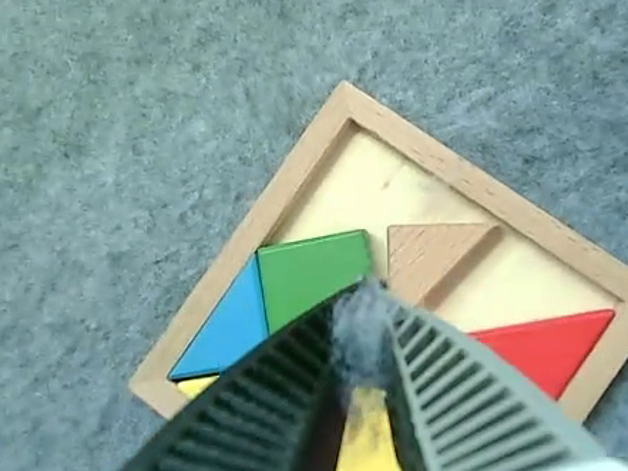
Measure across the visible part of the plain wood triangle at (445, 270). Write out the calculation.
Real size ~ 2.3 cm
Edges: (445, 224), (445, 296)
Size in the image = 296 - 224 = 72 px
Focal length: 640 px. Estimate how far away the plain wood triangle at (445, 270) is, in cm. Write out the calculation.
Depth = focal length * real size / size in the image = 640 * 2.3 / 72 = 20.4 cm
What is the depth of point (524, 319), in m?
0.195
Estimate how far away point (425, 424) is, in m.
0.093
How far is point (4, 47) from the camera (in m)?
0.233
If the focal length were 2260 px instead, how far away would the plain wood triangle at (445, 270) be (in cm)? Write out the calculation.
Depth = focal length * real size / size in the image = 2260 * 2.3 / 72 = 72.2 cm
